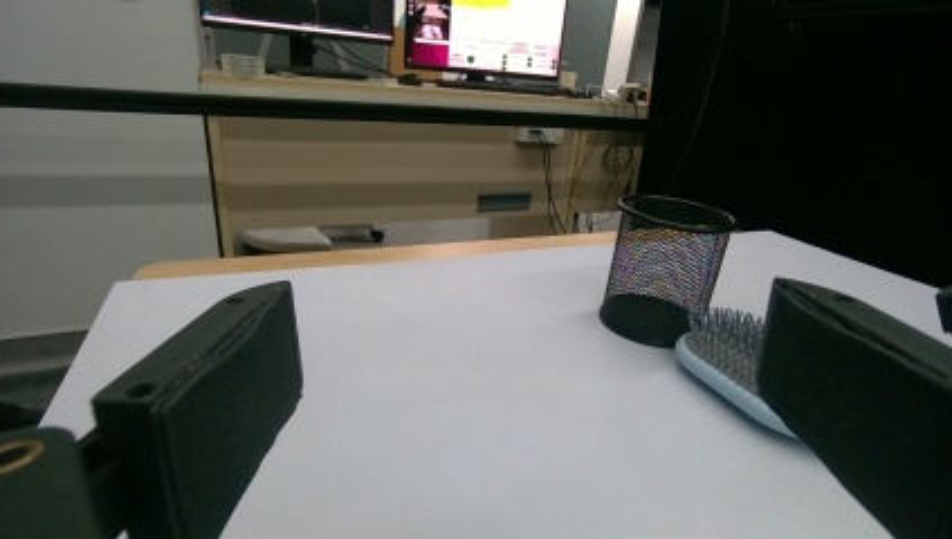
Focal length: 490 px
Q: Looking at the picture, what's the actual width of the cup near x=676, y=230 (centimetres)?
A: 7.3cm.
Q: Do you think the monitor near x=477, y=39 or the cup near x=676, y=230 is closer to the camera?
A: The cup.
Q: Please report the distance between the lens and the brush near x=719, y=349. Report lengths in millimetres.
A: 331mm.
